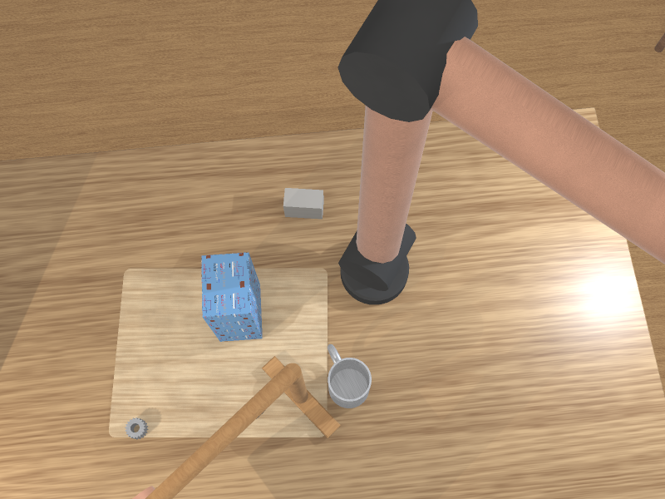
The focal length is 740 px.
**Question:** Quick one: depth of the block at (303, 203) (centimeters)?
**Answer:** 130 centimeters

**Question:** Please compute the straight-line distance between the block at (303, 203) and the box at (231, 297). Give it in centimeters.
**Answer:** 26 centimeters

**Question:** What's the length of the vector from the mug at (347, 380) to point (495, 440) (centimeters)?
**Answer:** 26 centimeters

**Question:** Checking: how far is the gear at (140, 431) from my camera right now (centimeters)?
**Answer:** 120 centimeters

